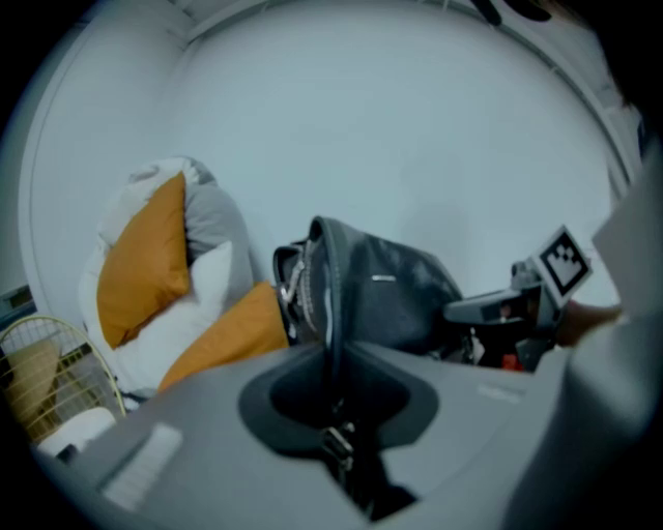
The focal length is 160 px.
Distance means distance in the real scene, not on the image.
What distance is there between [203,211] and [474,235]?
87.5 cm

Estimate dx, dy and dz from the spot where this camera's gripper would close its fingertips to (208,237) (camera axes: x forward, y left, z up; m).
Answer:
(0.198, 0.299, 0.118)

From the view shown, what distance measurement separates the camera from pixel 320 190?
0.533 meters

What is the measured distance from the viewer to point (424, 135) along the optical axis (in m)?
0.423

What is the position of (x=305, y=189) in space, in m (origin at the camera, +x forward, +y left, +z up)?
(0.538, 0.103, 0.278)

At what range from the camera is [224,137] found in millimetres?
519

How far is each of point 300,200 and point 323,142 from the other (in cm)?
23.6

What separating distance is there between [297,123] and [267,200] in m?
0.332

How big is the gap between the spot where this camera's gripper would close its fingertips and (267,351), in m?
0.276

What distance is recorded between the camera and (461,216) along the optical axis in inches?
18.51

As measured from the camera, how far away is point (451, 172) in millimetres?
440

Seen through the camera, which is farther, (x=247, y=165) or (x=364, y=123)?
(x=247, y=165)

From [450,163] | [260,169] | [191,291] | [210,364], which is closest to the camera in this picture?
[210,364]

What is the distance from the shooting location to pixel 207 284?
0.282 metres

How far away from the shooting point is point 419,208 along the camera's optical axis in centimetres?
49.4

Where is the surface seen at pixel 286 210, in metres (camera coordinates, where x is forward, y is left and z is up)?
(0.566, 0.178, 0.209)

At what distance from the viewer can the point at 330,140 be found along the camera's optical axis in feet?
1.584

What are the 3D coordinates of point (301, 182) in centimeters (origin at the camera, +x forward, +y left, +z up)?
(53.4, 11.5, 30.6)

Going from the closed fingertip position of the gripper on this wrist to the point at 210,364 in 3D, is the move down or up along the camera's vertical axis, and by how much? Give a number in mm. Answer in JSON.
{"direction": "down", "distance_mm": 108}

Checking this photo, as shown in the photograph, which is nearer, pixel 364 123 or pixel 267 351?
pixel 267 351

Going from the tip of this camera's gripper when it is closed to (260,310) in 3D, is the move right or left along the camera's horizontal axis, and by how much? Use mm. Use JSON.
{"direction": "left", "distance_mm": 172}

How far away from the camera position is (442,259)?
51.9 cm

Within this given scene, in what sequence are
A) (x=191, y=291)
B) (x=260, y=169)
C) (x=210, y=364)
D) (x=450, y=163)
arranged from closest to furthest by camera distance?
(x=210, y=364)
(x=191, y=291)
(x=450, y=163)
(x=260, y=169)

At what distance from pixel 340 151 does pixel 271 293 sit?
0.526 metres

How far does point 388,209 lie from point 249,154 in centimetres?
61.0

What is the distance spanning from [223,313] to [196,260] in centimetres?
14.3

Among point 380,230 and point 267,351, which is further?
point 380,230
